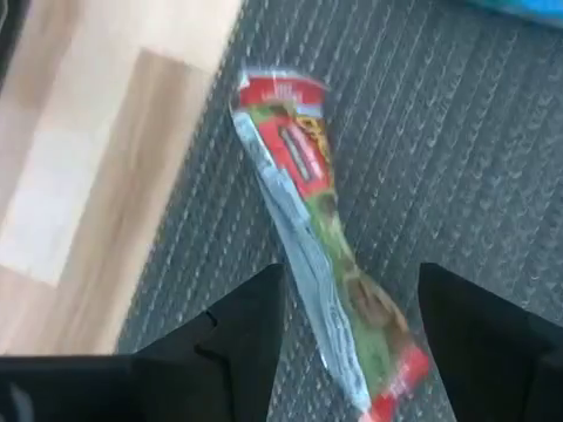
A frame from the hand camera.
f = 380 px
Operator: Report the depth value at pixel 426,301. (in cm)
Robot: 9.8
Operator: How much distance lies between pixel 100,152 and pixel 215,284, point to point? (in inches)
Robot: 3.0
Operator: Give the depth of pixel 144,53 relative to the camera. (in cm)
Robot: 16.8
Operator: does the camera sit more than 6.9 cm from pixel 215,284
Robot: yes
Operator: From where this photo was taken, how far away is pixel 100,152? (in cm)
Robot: 17.1
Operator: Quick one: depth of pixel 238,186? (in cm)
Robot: 16.3
